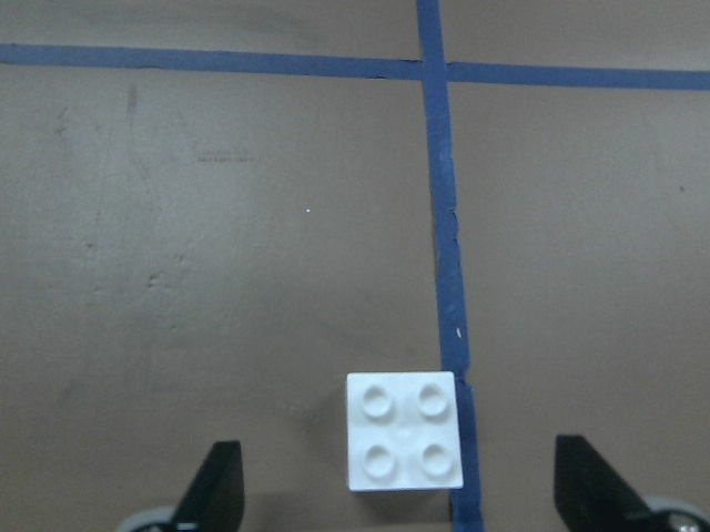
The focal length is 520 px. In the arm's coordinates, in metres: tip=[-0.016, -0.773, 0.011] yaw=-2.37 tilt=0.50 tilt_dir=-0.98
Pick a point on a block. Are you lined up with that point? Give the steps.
Block: pixel (403, 416)
Going straight down, the gripper lands at: (395, 451)
Offset right in the picture: about 0.000 m
Offset up in the picture: about 0.010 m
Picture right, in the arm's axes = (cos(yaw), sin(yaw)) = (cos(-2.37), sin(-2.37)) = (-0.717, -0.697)
Picture up, in the arm's axes = (-sin(yaw), cos(yaw)) = (0.697, -0.717)
Move = offset right * picture right + offset up * picture up = 0.000 * (-0.717, -0.697) + 0.010 * (0.697, -0.717) = (0.007, -0.007) m
Target = tip + move = (-0.016, -0.773) + (0.007, -0.007) = (-0.009, -0.780) m
Length of the move = sqrt(0.007^2 + (-0.007)^2) = 0.010 m
Lined up (within 0.02 m)? 0.010 < 0.02, so yes
